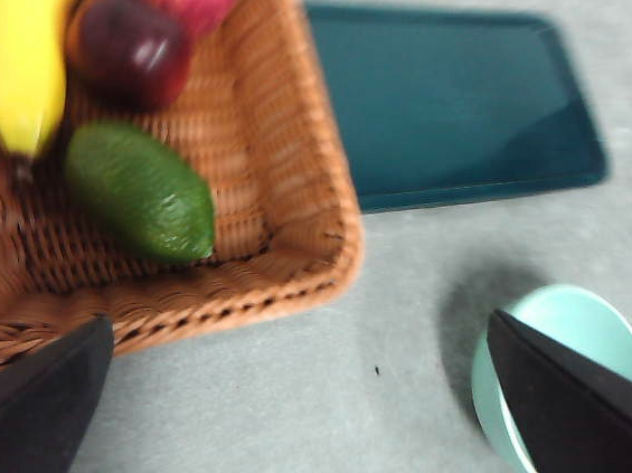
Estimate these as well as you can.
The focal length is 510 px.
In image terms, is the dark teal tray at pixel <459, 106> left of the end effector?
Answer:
no
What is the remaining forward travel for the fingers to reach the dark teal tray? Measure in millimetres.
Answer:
~290 millimetres
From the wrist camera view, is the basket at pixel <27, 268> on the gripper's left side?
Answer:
yes
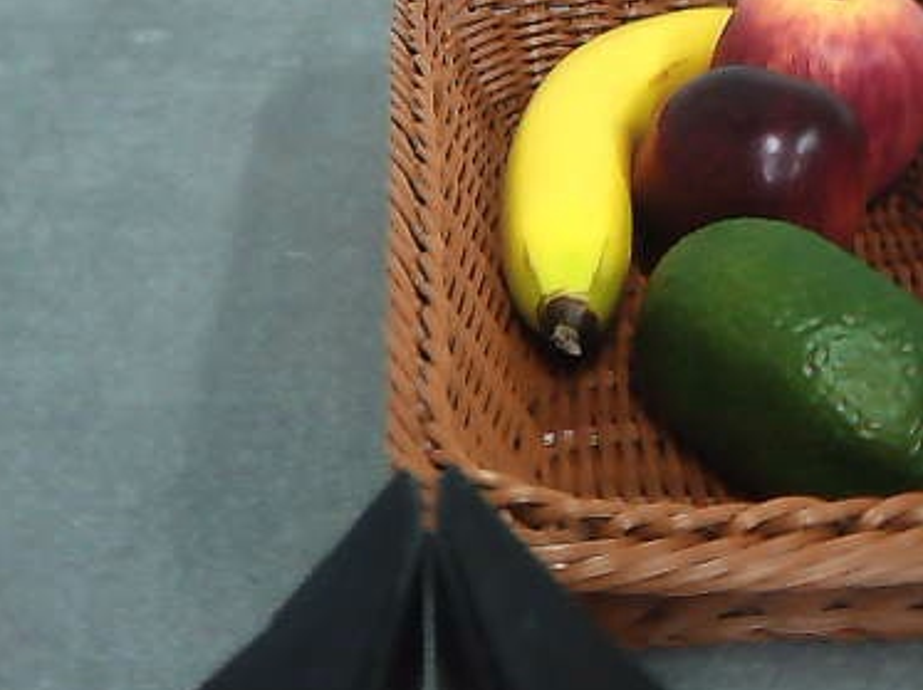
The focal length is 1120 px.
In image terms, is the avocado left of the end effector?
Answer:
no
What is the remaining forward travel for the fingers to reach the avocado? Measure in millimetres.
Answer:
~107 millimetres
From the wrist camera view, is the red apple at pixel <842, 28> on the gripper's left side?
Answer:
no
